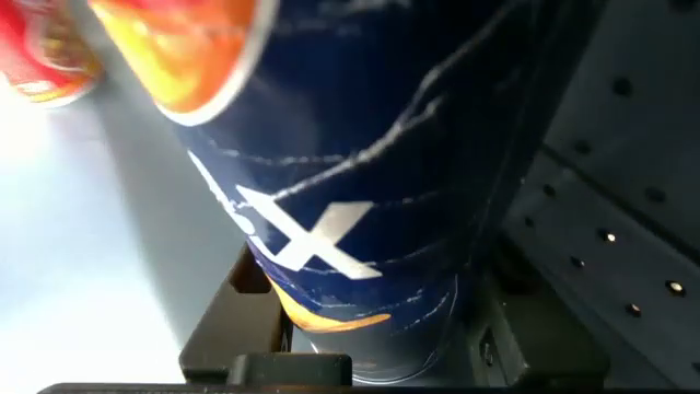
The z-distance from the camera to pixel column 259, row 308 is 8.3 centimetres.
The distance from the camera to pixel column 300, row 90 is 3.5 centimetres.
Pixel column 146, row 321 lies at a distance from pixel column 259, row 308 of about 14.8 centimetres.
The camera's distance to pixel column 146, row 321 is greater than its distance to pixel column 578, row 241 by 4.2 centimetres.
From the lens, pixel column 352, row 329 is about 7.7 centimetres away.
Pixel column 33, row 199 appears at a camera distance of 25.4 centimetres.
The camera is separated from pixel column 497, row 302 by 8.0 centimetres.
